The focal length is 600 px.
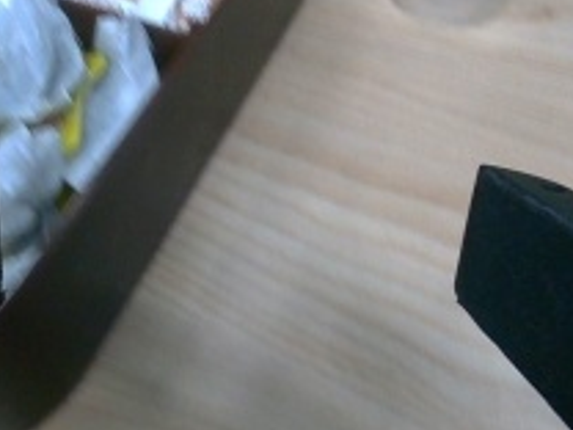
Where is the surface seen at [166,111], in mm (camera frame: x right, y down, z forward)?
(-30, -26, 145)

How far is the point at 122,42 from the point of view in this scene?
6.34 inches

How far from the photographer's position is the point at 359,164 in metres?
0.209

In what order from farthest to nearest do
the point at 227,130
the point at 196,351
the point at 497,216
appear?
the point at 227,130, the point at 196,351, the point at 497,216

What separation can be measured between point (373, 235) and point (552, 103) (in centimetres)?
8.9

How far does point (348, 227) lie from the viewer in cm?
19.5

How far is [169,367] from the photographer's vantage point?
6.53 inches

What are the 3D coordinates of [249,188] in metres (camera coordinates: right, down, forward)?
(-0.013, -0.009, 0.200)

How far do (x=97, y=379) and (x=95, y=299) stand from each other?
29mm

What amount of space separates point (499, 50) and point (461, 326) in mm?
117

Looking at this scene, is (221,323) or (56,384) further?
(221,323)

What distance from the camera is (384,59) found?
0.237 m

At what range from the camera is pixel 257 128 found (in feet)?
0.700

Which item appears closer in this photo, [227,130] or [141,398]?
[141,398]

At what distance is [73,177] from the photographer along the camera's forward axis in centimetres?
14.2

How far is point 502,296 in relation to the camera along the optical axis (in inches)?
3.78

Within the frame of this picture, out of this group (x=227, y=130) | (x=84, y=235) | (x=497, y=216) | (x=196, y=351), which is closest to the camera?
(x=497, y=216)

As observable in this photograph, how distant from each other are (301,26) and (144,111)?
0.129m

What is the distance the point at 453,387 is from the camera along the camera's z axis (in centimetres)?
17.3

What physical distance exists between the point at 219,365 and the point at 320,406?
2.9 cm

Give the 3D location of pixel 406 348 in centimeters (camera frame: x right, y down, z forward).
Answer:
(3.1, 3.6, 17.7)

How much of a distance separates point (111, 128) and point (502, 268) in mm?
100
